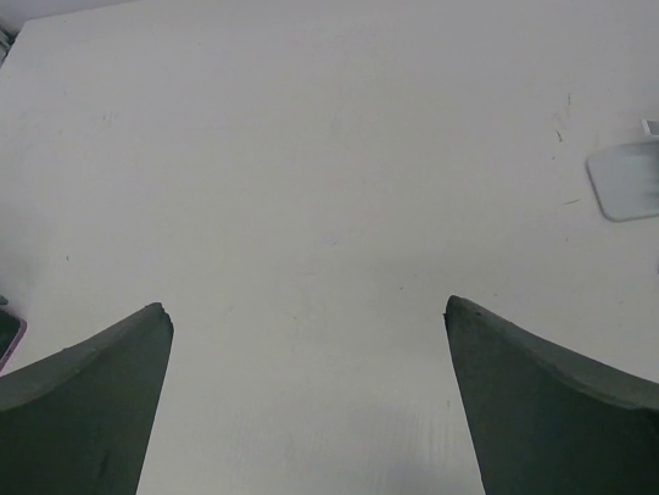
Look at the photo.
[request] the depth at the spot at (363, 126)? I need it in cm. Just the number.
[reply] 50.4
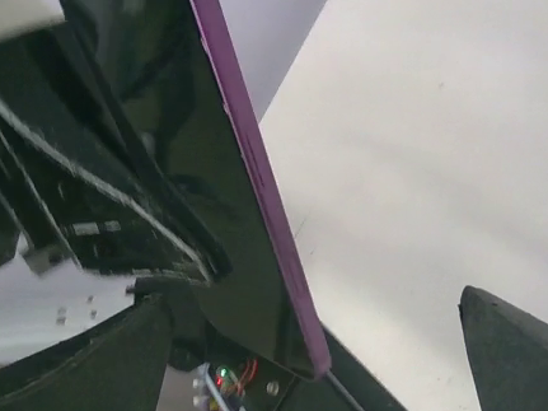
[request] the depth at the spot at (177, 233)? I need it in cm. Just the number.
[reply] 18.3
